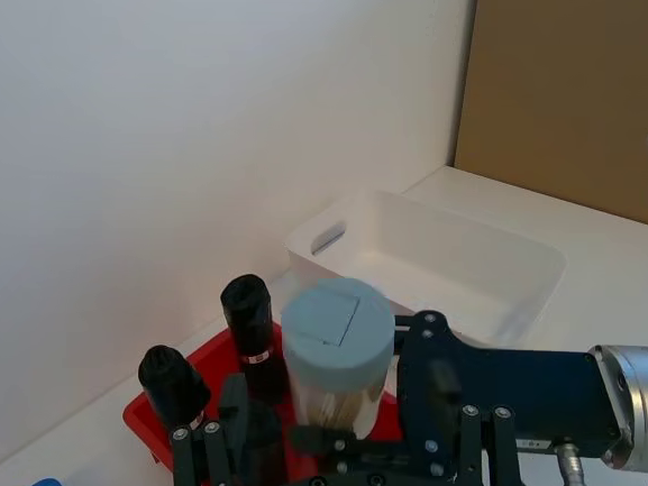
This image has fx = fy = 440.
Does the jar at (335, 356) appear deeper in the image than the spot at pixel (89, 286)? -> nope
Does the spot at pixel (507, 170) appear deeper in the image than the spot at pixel (2, 104)? -> yep
Does the spot at pixel (231, 422) appear deeper in the image than the spot at pixel (631, 266)? -> nope
distance from camera to the spot at pixel (557, 46)? -> 75.3 centimeters
What's the camera depth reading for the spot at pixel (604, 82)? -> 73.0 centimeters
